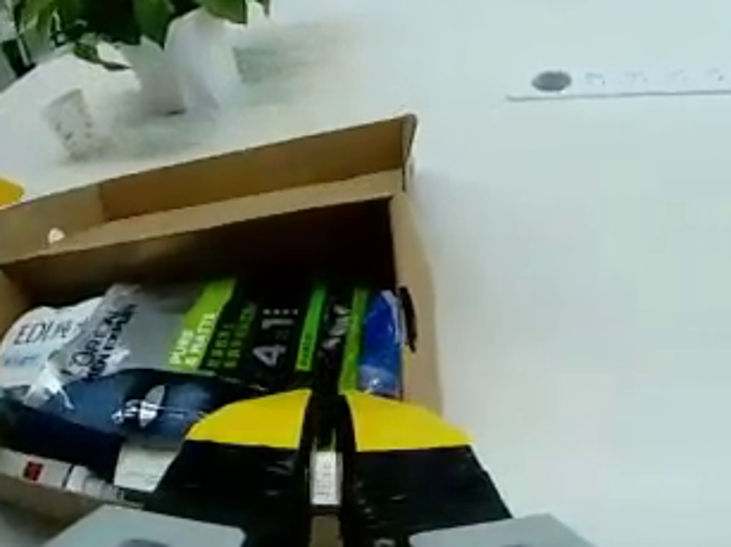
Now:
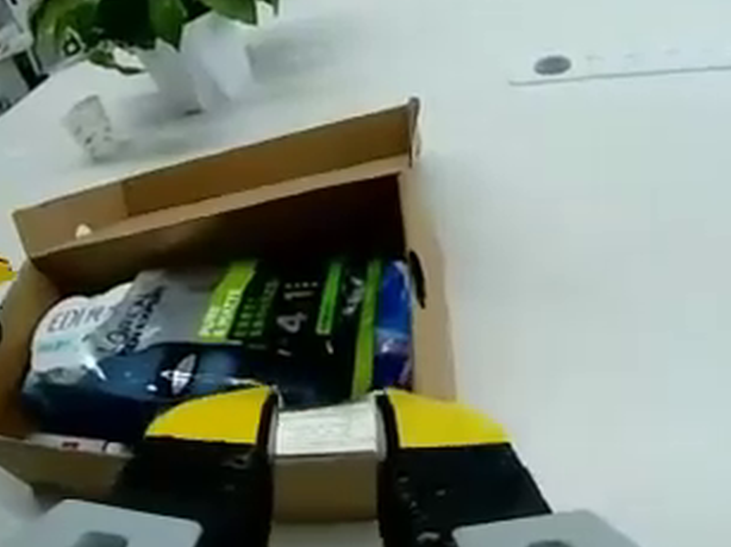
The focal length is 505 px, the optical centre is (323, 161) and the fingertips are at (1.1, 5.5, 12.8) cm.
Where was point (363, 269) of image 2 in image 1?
[348, 298]
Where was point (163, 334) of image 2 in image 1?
[131, 358]
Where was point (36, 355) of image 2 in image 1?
[1, 369]
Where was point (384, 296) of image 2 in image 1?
[370, 329]
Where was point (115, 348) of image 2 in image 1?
[81, 371]
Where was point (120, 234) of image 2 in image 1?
[92, 244]
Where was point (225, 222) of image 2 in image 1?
[205, 237]
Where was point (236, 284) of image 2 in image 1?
[212, 307]
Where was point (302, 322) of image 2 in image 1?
[281, 354]
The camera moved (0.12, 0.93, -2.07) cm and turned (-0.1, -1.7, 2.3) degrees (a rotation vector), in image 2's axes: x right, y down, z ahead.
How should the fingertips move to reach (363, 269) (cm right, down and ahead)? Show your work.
Match in image 1: (348, 298)
Lens distortion: small
Corrected for the turn = (348, 298) rotated by (0.1, 1.7, -2.3) degrees = (369, 296)
Disparity in y = 296 − 269 = 27 px
Pixels from centre = 296 − 161 = 135 px
Depth = (focal length × move down − pixels from centre × move ahead) ÷ disparity = (505 × 0.93 − 135 × (-2.07)) ÷ 27 = (469.65 − (-279.45)) ÷ 27 = 749.1 ÷ 27 = 27.7 cm
Right of the camera ≈ 2.2 cm
Down from the camera ≈ 6.1 cm
Offset = (right, down, depth) − fingertips = (2.2, 6.1, 27.7) − (1.1, 5.5, 12.8) = (1.1, 0.6, 14.9) cm
Would closing now pinch that exact spot? no
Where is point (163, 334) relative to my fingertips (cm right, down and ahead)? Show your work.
Match in image 1: (131, 358)
Lens distortion: too large to triangulate
Depth by eye ≈ 24.5 cm
Right of the camera ≈ -8.4 cm
Down from the camera ≈ 9.1 cm
Offset = (right, down, depth) − fingertips = (-8.4, 9.1, 24.5) − (1.1, 5.5, 12.8) = (-9.5, 3.6, 11.7) cm
Would closing now pinch that exact spot? no
